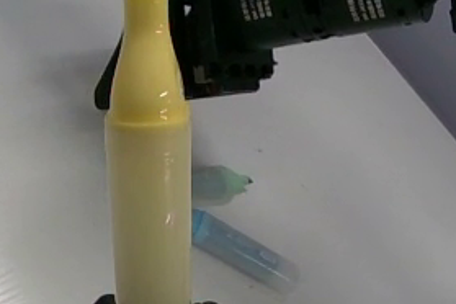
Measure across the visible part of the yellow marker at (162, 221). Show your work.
Real size ≈ 1.3 cm
Edges: (113, 221), (190, 221)
Size in pixels = 190 − 113 = 77 px
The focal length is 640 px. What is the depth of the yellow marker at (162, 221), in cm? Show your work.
Depth = focal length × real size / size in pixels = 640 × 1.3 / 77 = 10.8 cm
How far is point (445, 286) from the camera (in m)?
0.532
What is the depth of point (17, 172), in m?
0.366
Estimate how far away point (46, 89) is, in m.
0.414
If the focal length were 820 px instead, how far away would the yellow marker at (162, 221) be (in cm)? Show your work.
Depth = focal length × real size / size in pixels = 820 × 1.3 / 77 = 13.8 cm
